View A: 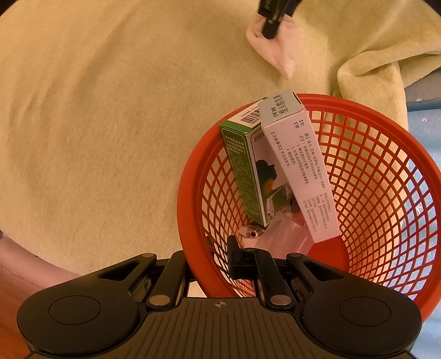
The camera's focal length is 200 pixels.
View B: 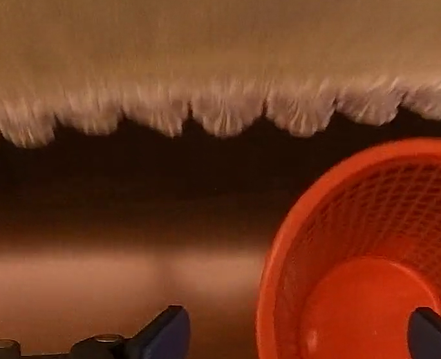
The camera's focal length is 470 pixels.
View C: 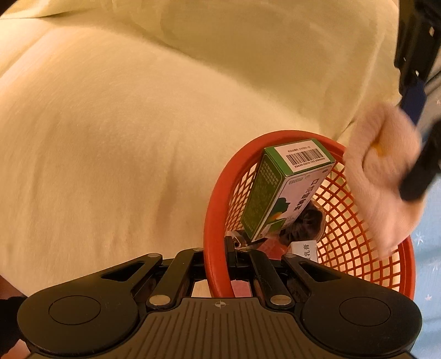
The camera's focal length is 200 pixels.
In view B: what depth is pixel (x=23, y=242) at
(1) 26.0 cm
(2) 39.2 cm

2

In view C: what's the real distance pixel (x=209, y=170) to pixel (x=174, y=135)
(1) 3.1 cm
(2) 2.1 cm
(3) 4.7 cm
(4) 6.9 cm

4

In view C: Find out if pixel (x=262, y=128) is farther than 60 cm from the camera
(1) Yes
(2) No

2

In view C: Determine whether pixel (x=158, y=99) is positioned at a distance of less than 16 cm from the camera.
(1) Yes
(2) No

2

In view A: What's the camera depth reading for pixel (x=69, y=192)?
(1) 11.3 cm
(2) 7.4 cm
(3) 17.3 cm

3

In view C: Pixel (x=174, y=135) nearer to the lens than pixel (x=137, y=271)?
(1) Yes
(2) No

2

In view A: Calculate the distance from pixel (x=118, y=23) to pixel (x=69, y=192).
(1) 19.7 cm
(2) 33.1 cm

1

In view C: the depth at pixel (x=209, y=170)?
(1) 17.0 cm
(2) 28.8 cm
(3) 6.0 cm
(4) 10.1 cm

2

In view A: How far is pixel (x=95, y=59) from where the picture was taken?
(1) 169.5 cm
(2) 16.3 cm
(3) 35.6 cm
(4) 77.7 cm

2

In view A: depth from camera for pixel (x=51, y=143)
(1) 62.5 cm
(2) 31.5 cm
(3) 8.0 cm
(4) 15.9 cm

4

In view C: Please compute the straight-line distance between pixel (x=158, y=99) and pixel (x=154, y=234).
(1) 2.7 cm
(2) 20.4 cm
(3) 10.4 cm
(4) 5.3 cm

2

